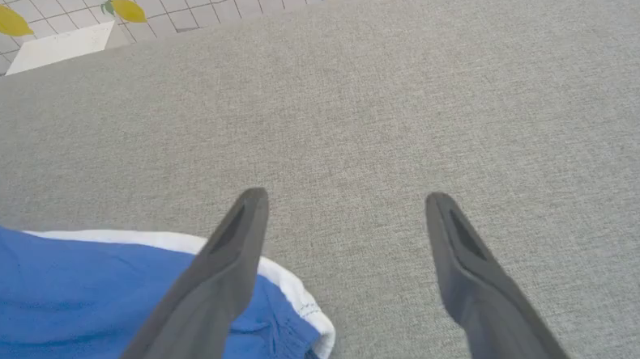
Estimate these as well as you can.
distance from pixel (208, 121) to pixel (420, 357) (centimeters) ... 20
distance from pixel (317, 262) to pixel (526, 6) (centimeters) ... 26
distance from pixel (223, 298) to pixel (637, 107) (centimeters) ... 27
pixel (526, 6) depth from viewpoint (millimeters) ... 303
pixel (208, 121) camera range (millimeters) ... 279
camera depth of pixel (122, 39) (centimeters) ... 85
